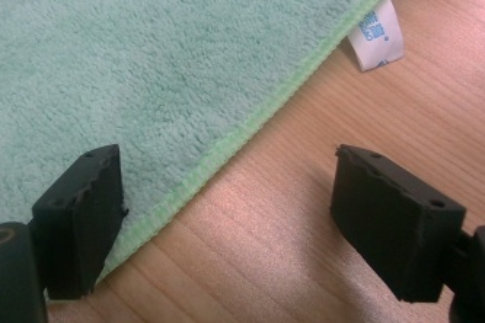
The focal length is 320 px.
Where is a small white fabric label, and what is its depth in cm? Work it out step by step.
Pixel: (375, 38)
Edges: (352, 44), (398, 25)
Span in the image = √((398 - 352)² + (44 - 25)²) = 50 px
Real span ≈ 2.0 cm
Distance from the camera = focal length × real span / span in the image = 320 × 2.0 / 50 = 12.8 cm
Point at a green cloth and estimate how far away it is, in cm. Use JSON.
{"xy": [54, 64], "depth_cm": 11.6}
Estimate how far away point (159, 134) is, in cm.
10.1
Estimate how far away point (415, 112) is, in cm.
11.9
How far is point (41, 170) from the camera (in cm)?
9.7
